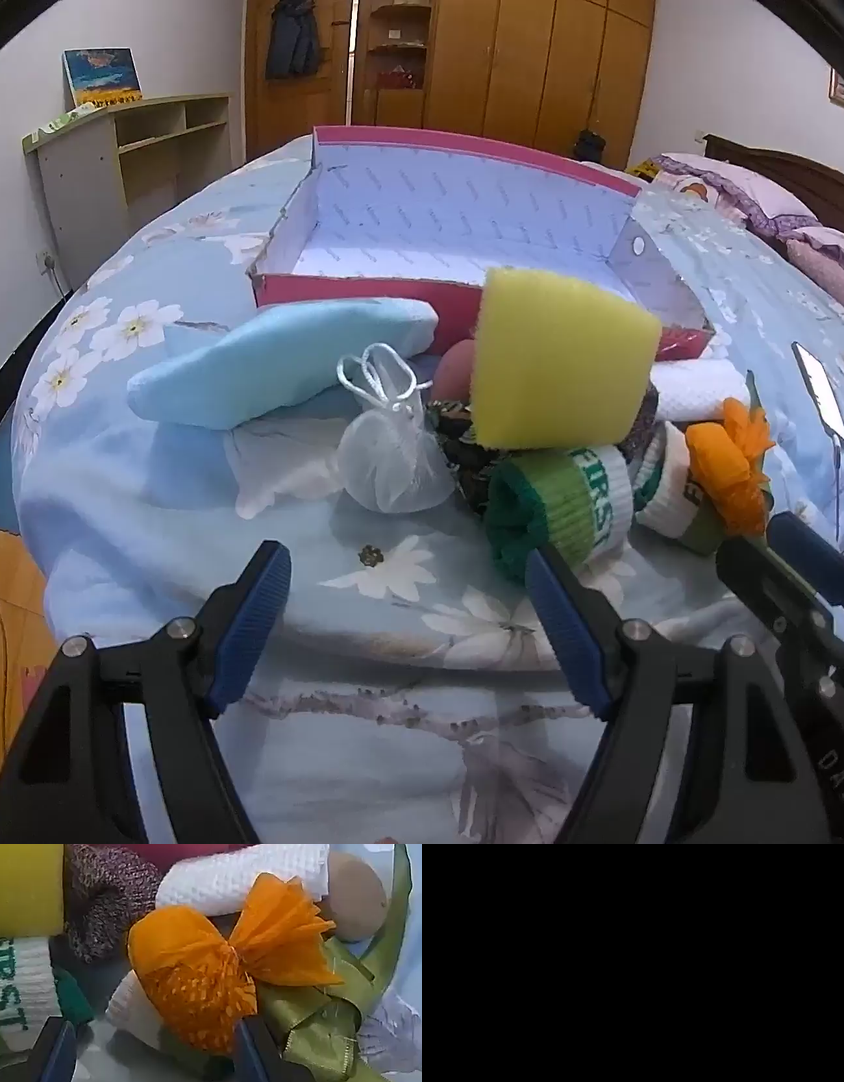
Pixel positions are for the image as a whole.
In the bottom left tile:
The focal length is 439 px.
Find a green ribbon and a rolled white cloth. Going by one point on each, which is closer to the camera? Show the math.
Green ribbon: pixel (342, 1056), depth ~ 13.9 cm
Rolled white cloth: pixel (242, 871), depth ~ 18.8 cm
Compare the depths: 13.9 < 18.8
Closer: green ribbon
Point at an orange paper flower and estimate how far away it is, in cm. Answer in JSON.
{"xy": [199, 978], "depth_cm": 13.6}
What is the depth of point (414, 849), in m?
0.233
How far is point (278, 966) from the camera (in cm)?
14.9
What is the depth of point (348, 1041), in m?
0.142
